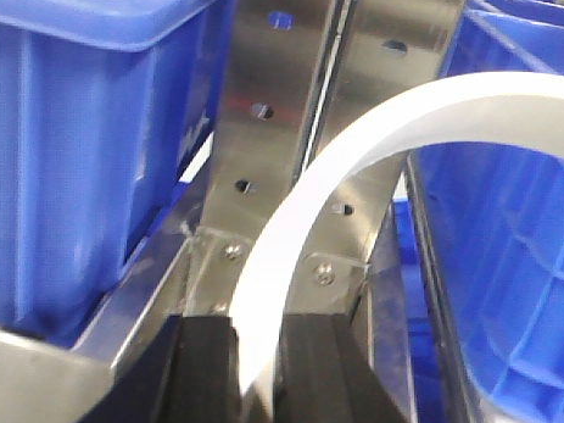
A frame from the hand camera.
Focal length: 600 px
1. Locate a blue bin and estimate the distance from the camera (centimetres). If something is missing from the image, reply "skip".
<17, 137>, 26.8 cm
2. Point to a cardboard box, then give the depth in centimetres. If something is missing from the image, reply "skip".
skip
